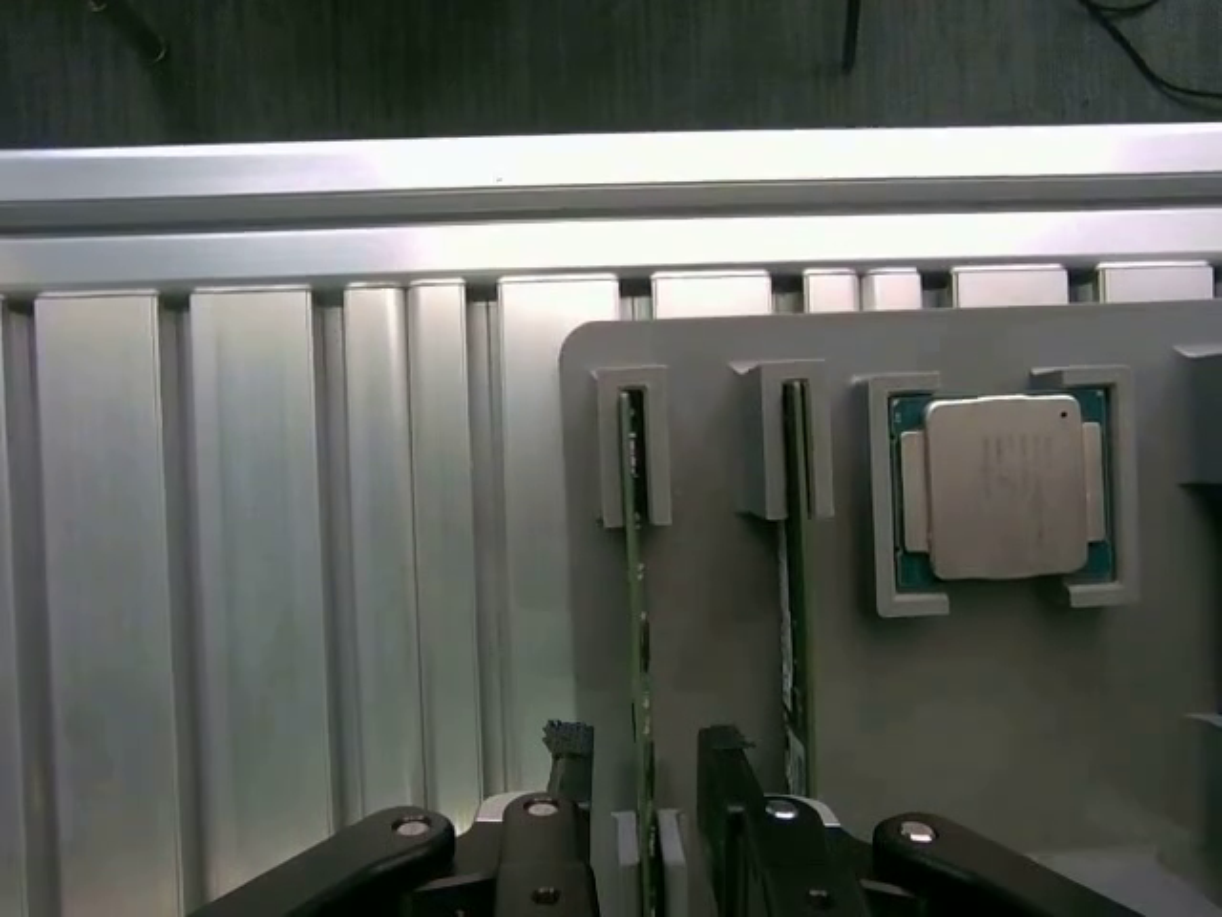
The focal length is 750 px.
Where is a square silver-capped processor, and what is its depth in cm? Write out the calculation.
Position in the image: (1009, 488)
Endpoints: (1003, 396), (1010, 577)
Apparent size = √((1010 - 1003)² + (577 - 396)²) = 181 px
Real size ≈ 4.3 cm
Depth = focal length × real size / apparent size = 750 × 4.3 / 181 = 17.8 cm
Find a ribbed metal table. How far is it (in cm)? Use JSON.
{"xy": [249, 574], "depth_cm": 19.3}
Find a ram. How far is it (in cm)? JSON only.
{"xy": [638, 610], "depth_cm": 17.1}
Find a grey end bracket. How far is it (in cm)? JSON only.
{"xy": [657, 451], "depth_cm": 16.6}
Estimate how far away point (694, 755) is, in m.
0.187
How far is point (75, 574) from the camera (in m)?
0.191
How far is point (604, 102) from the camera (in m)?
1.038
